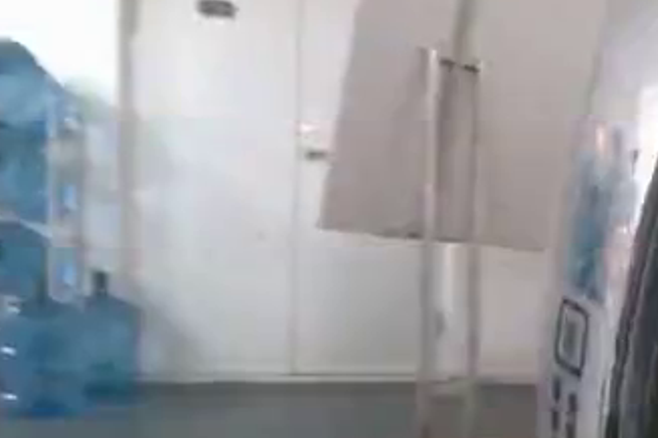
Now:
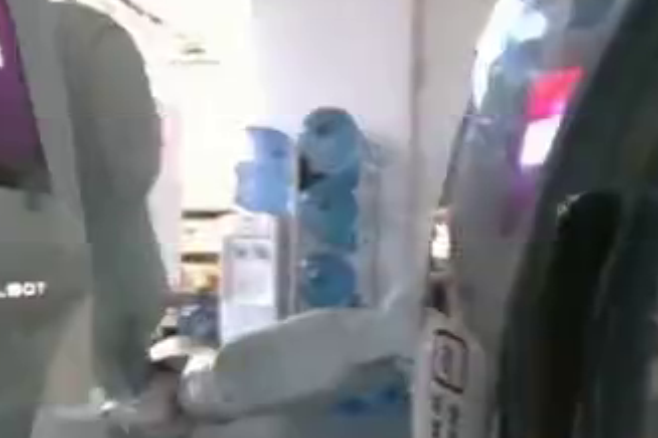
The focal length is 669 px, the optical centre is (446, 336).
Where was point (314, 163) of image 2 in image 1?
out of view
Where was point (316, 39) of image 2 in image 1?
out of view
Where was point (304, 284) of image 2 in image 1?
out of view
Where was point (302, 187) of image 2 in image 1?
out of view
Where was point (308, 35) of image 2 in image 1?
out of view
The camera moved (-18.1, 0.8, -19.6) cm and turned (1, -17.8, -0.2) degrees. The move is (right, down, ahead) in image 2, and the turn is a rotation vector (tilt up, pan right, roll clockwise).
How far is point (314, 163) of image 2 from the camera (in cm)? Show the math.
Same point in image 1: out of view, so can't triangulate
Depth by eye ≈ 221.1 cm
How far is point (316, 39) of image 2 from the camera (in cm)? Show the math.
Same point in image 1: out of view, so can't triangulate
Depth by eye ≈ 227.0 cm
